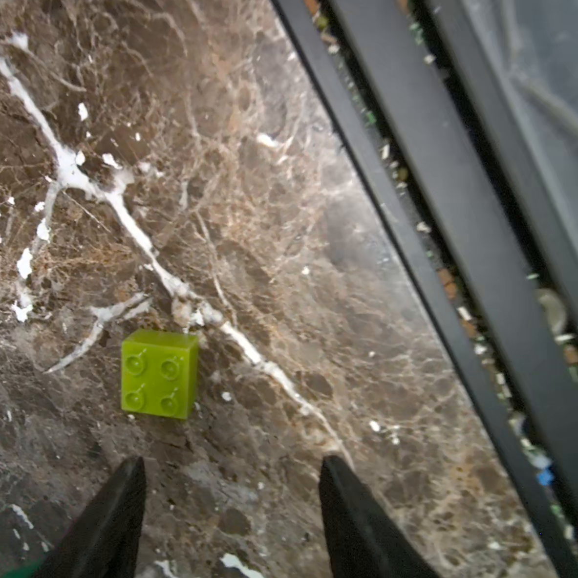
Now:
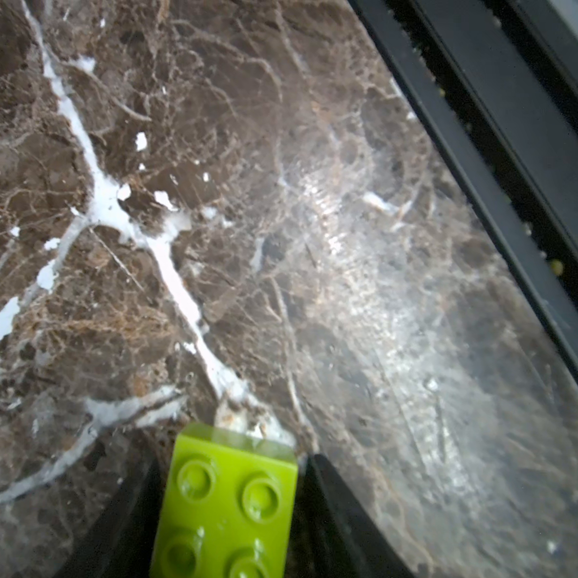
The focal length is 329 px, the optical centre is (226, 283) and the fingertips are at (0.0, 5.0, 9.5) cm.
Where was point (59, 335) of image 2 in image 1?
[63, 270]
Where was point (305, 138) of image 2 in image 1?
[209, 90]
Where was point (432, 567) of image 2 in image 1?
[303, 372]
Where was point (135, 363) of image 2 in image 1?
[116, 281]
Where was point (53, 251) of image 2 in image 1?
[42, 212]
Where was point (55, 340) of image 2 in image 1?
[61, 273]
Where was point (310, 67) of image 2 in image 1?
[207, 16]
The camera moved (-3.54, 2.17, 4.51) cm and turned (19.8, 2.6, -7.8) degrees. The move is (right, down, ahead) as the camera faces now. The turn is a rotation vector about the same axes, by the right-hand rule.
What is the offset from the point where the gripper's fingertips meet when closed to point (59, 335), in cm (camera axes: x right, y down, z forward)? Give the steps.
Match in image 1: (63, 270)
Lens distortion: small, but non-square pixels can throw off triangulation
Estimated depth ≈ 11.3 cm
Right of the camera = (x - centre x) * depth / focal length = (59 - 226) * 11.3 / 329 = -5.7 cm
Down from the camera = (y - centre y) * depth / focal length = (335 - 283) * 11.3 / 329 = 1.8 cm
From the fingertips = (right, down, depth) - fingertips = (-5.7, 1.8, 11.3) - (0.0, 5.0, 9.5) = (-5.7, -3.2, 1.8) cm
Between the fingers? no
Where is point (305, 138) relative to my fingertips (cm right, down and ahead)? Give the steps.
Match in image 1: (209, 90)
Lens distortion: small
With the camera's turn undone = (209, 90) rotated by (-19.8, -2.6, 7.8) degrees = (213, 220)
Parallax in x = 213 - 305 = -92 px
Pixels from centre = 213 - 226 = -13 px
Depth = (focal length * move right - pixels from centre * move ahead) / parallax = (329 * (-3.54) - (-13) * 4.51) / (-92) = (-1164.66 - (-58.63)) / (-92) = -1106.03 / (-92) = 12.0 cm
Right of the camera ≈ 2.9 cm
Down from the camera ≈ -5.0 cm
From the fingertips = (right, down, depth) - fingertips = (2.9, -5.0, 12.0) - (0.0, 5.0, 9.5) = (2.9, -10.0, 2.5) cm
Between the fingers? no
